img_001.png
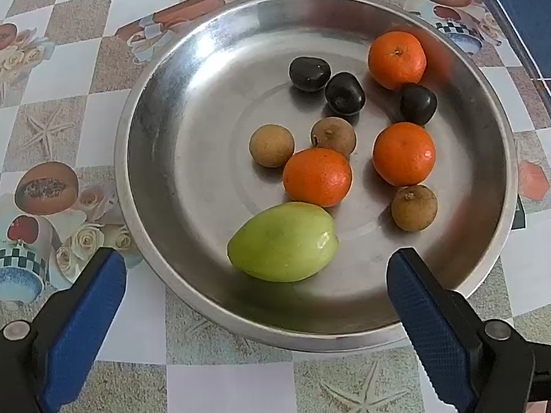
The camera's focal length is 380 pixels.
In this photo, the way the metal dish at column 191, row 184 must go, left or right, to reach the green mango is right.
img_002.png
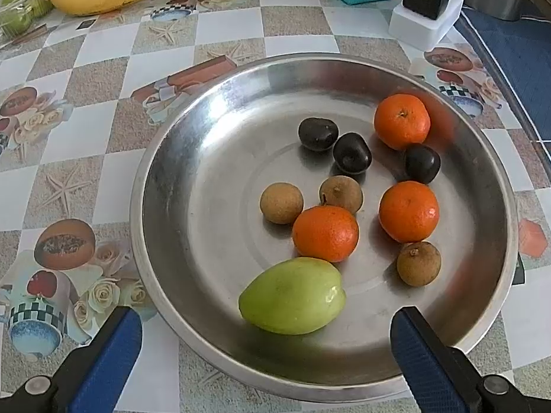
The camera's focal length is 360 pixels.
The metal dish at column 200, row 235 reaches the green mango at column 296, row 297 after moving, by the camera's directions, 2.2 inches right, 1.0 inches down and 2.1 inches back.
